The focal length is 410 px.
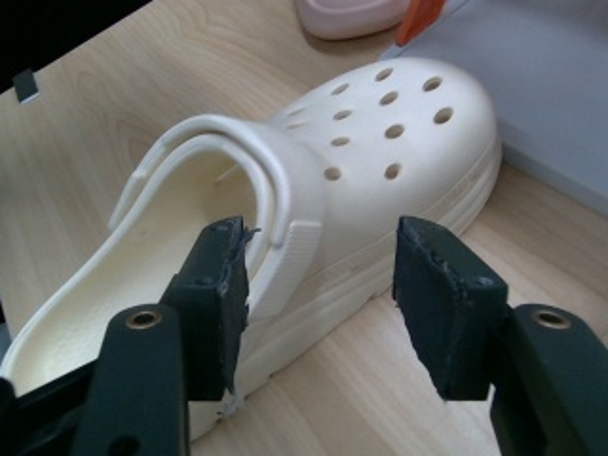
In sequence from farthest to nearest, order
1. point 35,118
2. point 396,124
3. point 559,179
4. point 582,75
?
point 35,118 > point 582,75 > point 559,179 > point 396,124

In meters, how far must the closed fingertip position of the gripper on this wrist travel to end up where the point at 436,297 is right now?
0.039

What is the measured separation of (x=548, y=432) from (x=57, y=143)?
371 millimetres

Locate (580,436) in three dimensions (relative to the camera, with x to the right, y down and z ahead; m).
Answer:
(0.032, 0.024, 0.049)

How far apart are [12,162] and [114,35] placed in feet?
0.534

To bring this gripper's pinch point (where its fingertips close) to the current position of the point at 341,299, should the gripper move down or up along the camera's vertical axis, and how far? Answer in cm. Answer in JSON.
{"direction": "down", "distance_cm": 2.6}

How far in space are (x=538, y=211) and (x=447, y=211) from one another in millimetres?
61

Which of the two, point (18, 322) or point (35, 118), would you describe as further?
point (35, 118)

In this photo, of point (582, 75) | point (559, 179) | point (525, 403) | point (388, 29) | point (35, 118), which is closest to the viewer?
point (525, 403)

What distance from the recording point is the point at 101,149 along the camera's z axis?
312 millimetres

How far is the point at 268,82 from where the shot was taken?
0.312m

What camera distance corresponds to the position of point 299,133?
17.8 cm

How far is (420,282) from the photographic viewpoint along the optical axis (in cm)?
8.8

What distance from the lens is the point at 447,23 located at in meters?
0.293

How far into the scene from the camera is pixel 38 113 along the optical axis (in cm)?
35.6

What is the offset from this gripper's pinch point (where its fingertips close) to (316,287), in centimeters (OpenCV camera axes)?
(0.1, 1.8, 5.9)

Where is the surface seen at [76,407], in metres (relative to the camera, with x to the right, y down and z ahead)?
(-0.036, 0.029, 0.064)

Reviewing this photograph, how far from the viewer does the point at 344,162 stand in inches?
6.41

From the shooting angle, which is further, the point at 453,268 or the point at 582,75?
the point at 582,75

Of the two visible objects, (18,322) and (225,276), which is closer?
(225,276)

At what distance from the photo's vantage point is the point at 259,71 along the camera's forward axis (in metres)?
0.321

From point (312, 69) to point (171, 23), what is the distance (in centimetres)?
17.0

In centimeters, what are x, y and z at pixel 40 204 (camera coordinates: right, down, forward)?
(-19.4, -1.8, 29.5)

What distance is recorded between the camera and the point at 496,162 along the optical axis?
0.678 ft

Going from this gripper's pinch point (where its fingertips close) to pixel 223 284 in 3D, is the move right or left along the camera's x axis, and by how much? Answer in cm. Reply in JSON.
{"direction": "left", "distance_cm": 1.9}

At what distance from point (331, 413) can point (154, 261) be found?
11.1 cm

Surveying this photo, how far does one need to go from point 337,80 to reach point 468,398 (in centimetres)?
16.6
